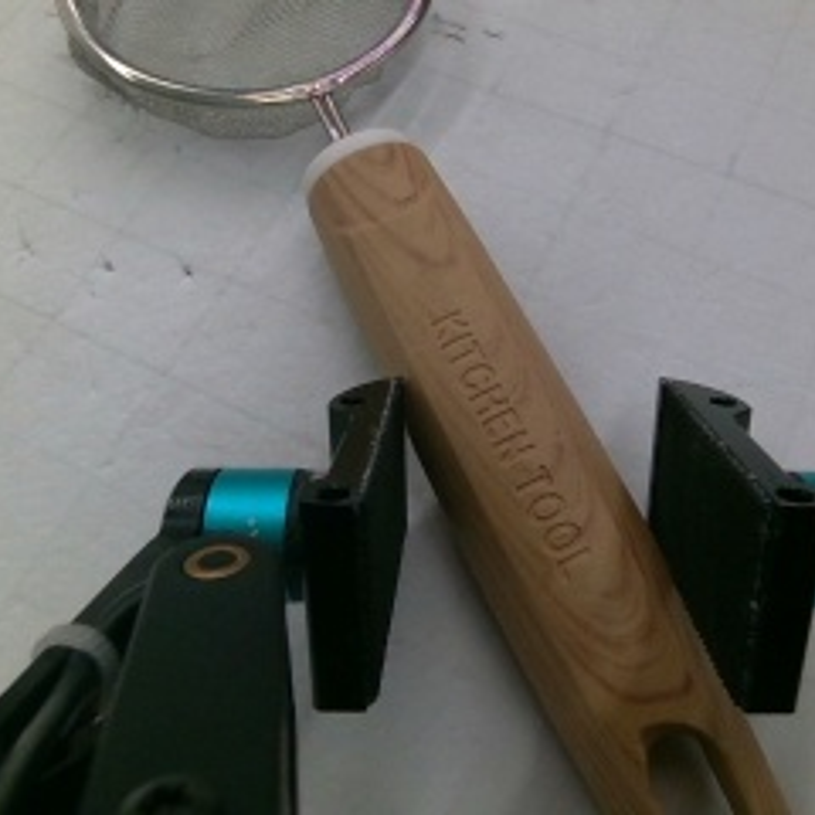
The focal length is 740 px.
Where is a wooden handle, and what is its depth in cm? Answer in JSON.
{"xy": [558, 551], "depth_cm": 9.3}
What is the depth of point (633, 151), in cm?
14.1
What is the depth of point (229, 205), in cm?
13.6
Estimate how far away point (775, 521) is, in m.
0.065
